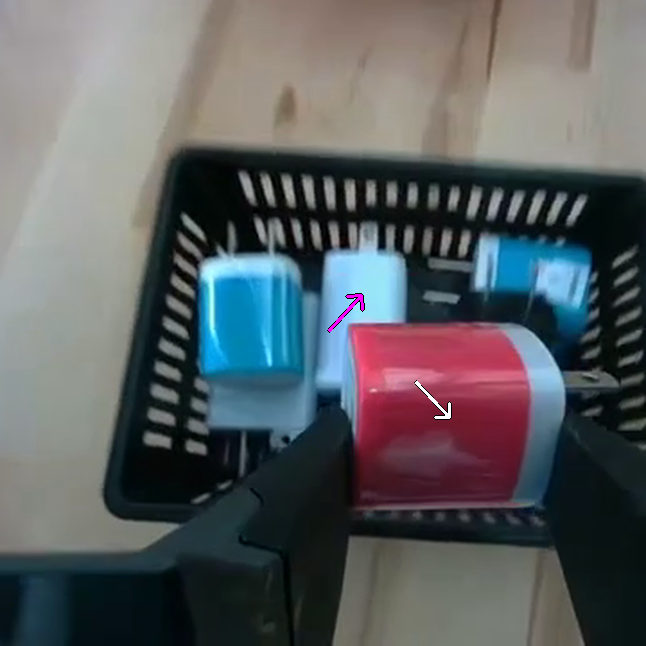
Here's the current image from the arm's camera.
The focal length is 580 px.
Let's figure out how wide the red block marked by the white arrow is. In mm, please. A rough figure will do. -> Close to 35 mm.
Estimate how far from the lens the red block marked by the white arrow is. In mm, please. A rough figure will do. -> It's about 92 mm away.
